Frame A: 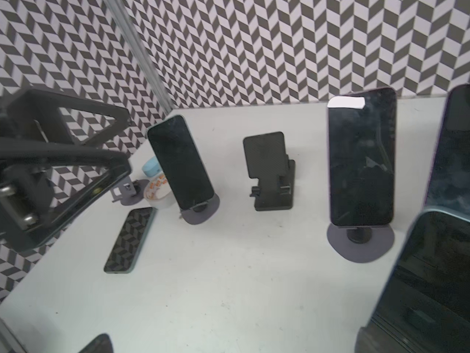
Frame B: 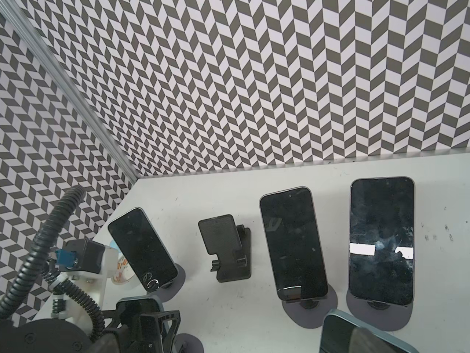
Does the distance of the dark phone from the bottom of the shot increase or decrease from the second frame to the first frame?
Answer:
Increase
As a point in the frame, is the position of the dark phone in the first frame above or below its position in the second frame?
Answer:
Above
